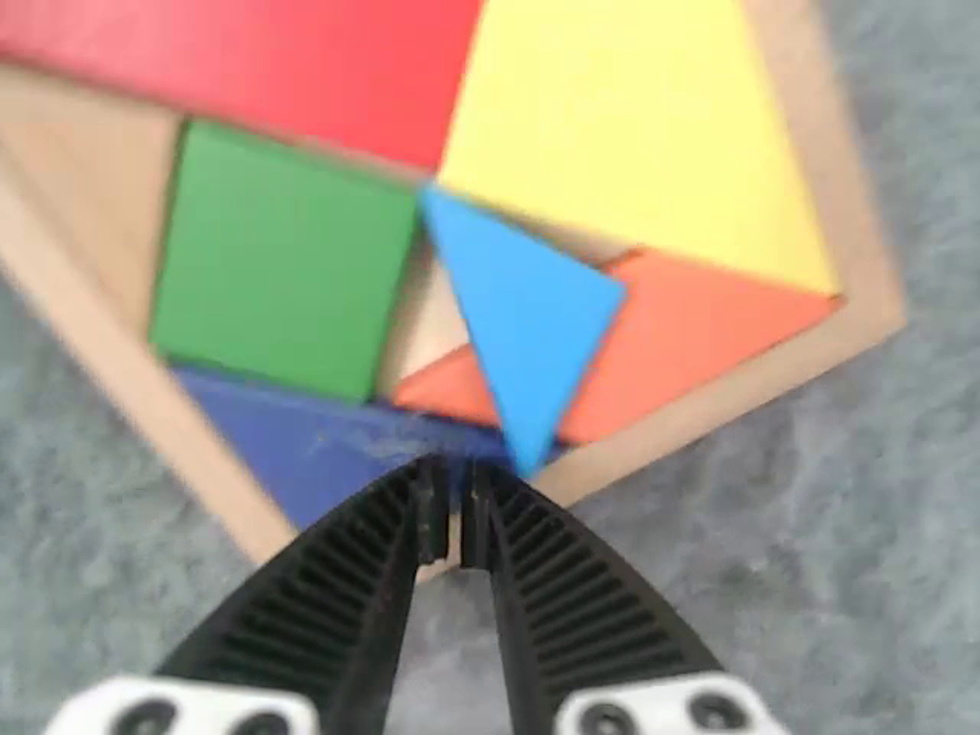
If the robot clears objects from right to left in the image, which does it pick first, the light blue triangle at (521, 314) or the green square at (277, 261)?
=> the light blue triangle
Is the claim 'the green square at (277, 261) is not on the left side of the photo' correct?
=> no
